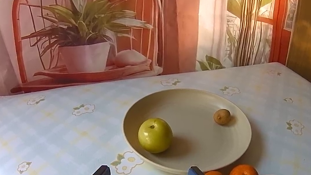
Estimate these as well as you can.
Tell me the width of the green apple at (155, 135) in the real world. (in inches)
The green apple at (155, 135): about 1.8 inches.

